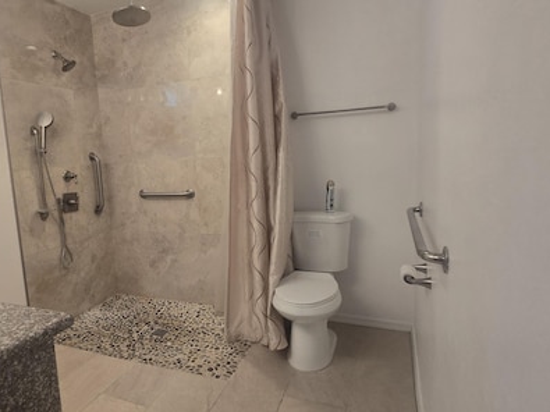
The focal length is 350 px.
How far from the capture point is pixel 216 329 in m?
2.33

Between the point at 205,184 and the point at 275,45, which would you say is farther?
the point at 205,184

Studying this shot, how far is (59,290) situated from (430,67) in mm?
2588

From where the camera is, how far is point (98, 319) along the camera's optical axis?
2400 mm

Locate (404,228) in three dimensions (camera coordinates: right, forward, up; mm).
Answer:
(763, 2274, -141)

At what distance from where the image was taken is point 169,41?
7.92 ft

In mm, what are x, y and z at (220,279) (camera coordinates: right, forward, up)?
(-376, 2268, -485)

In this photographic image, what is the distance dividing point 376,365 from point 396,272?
593 millimetres

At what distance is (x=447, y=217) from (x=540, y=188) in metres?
0.63

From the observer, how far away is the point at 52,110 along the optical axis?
86.0 inches

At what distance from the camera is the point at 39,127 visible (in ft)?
6.82

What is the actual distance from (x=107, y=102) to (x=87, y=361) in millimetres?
1895

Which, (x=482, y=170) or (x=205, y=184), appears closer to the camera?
(x=482, y=170)

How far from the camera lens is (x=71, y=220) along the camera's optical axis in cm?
237

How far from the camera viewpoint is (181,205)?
259 centimetres

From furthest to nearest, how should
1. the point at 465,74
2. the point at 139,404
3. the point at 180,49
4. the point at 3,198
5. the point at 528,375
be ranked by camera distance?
the point at 180,49 > the point at 3,198 > the point at 139,404 > the point at 465,74 > the point at 528,375

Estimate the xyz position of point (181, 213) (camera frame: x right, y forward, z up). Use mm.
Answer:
(-738, 2602, -60)

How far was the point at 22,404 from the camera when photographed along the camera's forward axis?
682 millimetres

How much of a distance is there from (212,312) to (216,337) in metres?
0.38

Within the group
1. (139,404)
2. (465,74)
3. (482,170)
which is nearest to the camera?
(482,170)

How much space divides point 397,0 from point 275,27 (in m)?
0.69

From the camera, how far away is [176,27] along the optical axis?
7.83ft

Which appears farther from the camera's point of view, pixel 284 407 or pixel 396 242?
pixel 396 242
